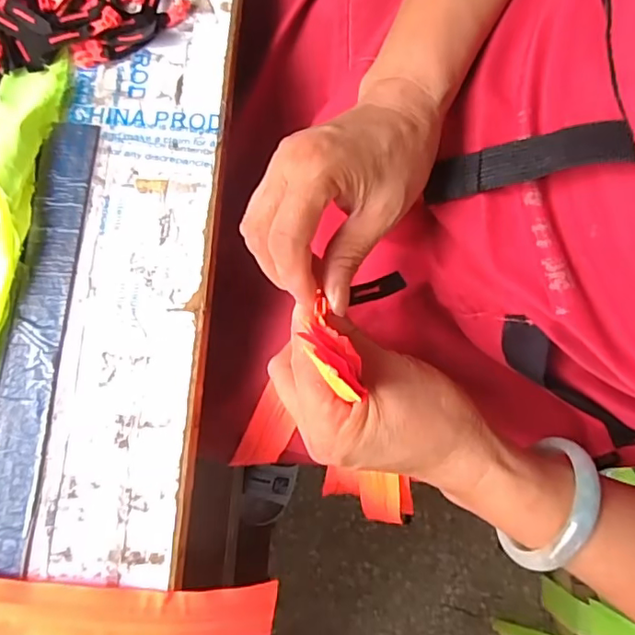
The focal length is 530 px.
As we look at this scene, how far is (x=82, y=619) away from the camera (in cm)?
31.9

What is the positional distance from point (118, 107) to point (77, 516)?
27.9 centimetres

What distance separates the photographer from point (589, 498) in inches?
10.98

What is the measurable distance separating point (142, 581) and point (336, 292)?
0.215 metres

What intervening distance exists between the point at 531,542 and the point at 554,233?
0.160m

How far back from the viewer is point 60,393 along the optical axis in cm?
34.0

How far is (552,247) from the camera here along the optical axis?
0.904 feet

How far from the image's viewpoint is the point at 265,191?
0.261 metres

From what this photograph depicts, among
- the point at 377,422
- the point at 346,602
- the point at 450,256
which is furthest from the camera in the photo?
the point at 346,602

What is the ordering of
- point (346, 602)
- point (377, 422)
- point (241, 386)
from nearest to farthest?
1. point (377, 422)
2. point (241, 386)
3. point (346, 602)

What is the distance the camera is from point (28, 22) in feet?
1.142

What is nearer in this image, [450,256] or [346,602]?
[450,256]

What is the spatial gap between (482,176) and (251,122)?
0.222 m

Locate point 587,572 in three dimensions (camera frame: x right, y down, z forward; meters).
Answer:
(0.136, 0.127, 0.293)

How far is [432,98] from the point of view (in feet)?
0.893

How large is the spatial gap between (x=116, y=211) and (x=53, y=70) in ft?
0.383

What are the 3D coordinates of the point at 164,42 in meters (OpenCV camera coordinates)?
(-0.115, -0.208, 0.369)

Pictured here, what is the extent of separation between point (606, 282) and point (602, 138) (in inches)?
2.81

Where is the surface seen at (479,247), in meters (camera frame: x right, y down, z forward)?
(0.091, -0.042, 0.300)

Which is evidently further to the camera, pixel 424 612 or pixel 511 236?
pixel 424 612

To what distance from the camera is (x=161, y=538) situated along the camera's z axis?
33.5cm

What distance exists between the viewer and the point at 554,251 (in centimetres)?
27.6
